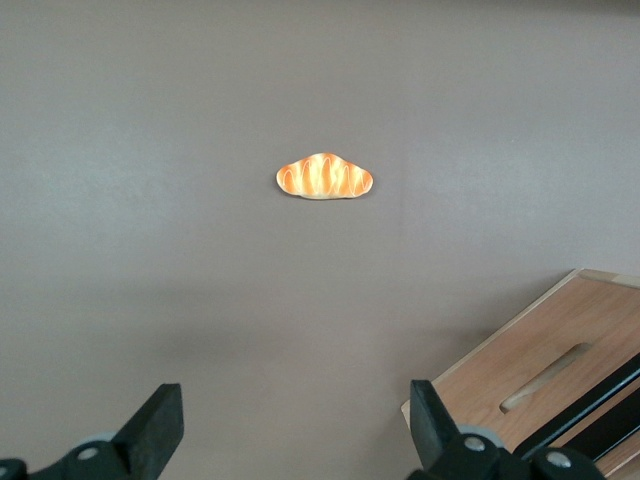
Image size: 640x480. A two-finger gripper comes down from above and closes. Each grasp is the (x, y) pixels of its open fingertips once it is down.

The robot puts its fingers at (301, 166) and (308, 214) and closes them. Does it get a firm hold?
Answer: No

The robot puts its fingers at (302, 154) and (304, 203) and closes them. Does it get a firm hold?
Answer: Yes

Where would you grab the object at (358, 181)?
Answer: [[323, 147], [325, 206]]

